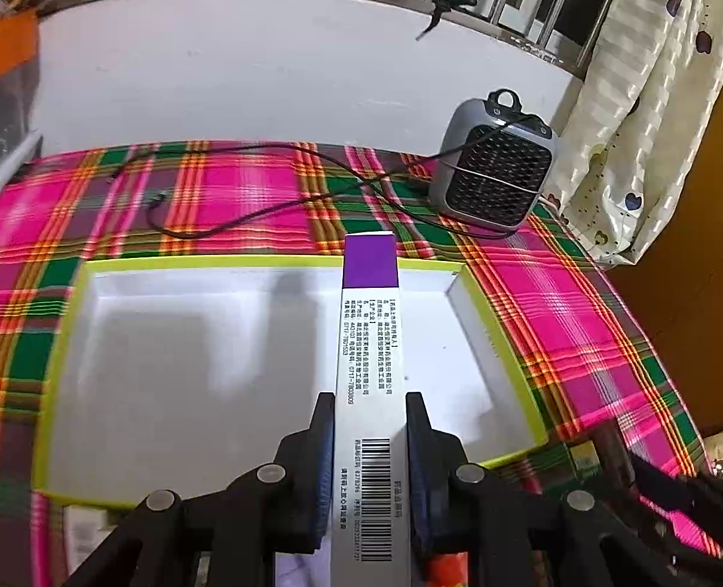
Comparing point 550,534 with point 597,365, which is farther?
point 597,365

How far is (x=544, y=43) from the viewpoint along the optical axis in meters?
0.566

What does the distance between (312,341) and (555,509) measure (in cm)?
18.7

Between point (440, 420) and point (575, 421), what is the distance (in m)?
0.121

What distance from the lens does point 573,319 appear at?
1.053 feet

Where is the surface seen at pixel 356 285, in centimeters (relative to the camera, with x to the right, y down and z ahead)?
(-0.2, -0.3, 13.9)

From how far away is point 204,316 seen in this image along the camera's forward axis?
22.8 cm

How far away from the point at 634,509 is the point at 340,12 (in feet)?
2.178

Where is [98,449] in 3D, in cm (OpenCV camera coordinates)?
(-14.7, 8.5, 15.1)

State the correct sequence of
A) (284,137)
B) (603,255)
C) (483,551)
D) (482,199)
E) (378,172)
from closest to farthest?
1. (483,551)
2. (482,199)
3. (378,172)
4. (284,137)
5. (603,255)

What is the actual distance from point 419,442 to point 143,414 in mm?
164

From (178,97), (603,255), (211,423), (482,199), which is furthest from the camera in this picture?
(603,255)

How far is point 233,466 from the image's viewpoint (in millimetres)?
169

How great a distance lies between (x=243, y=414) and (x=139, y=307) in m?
0.108

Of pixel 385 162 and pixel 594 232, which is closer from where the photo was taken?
pixel 385 162

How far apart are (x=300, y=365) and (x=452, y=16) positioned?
632 mm

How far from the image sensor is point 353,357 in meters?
0.119

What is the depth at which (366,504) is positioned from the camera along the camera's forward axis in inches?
3.47

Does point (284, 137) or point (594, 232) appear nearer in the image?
point (284, 137)

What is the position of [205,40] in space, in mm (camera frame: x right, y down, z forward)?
(-239, -388, 425)

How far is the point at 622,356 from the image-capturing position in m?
0.302

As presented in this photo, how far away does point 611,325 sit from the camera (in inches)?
13.05

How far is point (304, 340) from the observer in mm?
235
